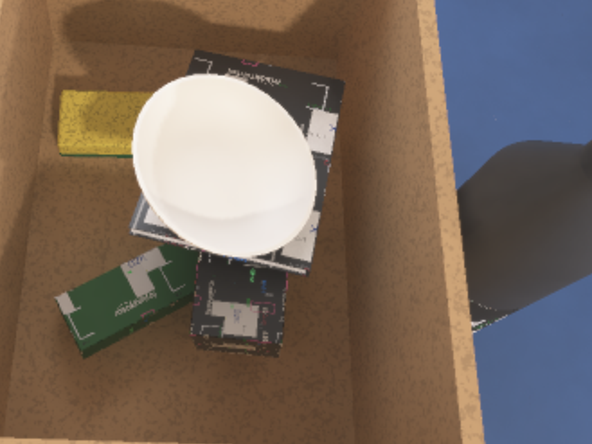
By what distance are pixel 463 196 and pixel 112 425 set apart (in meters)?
0.322

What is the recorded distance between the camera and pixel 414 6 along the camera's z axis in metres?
0.532

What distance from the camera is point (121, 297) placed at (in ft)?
1.972

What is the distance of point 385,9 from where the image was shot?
1.961 feet

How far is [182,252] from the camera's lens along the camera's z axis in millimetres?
623

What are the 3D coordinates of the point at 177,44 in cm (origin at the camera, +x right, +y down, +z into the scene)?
(-11.3, -17.1, 72.0)

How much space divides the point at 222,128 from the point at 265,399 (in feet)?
0.756

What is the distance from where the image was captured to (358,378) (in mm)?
633

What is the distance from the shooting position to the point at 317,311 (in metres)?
0.667

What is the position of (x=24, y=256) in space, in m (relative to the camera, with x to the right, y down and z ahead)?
(-0.226, 0.029, 0.624)

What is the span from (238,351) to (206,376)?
5.0cm

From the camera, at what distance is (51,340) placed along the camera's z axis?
615mm

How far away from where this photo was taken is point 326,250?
68.7 cm

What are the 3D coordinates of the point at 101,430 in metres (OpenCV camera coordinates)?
(-0.152, 0.163, 0.601)

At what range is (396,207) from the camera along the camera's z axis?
0.555 metres

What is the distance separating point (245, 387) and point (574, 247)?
0.972 feet
